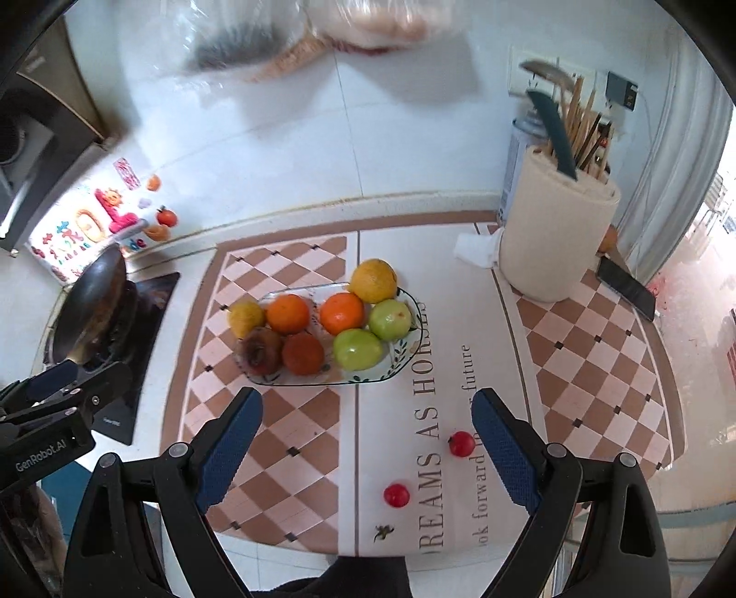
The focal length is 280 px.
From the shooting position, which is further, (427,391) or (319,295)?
(319,295)

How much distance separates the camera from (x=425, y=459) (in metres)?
0.308

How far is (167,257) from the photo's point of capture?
1.956 ft

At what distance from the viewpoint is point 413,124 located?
388 mm

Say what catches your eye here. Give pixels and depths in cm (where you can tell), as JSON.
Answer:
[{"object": "black wok", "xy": [90, 306]}, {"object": "phone", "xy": [627, 288]}, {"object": "dark pomegranate", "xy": [261, 351], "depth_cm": 34.4}, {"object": "cream utensil holder", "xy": [554, 230], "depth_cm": 29.3}, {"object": "glass tray", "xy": [407, 357]}]

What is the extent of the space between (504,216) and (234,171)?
514 mm

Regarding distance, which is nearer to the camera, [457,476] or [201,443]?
[201,443]

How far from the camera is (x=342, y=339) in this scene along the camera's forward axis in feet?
1.145

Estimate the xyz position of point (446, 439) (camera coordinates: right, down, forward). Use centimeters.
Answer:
(9.9, 15.8, 31.7)

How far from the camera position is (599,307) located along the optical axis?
37.4cm

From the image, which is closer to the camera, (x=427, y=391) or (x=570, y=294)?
(x=427, y=391)

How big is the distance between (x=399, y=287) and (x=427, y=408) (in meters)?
0.176

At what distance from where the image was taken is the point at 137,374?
1.392 ft

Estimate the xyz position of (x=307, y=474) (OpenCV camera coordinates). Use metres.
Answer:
(-0.076, 0.206, 0.315)

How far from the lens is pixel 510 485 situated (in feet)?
0.231

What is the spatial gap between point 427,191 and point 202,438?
1.775 feet

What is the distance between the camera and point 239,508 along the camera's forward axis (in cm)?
29.1

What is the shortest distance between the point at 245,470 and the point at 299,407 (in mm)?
124
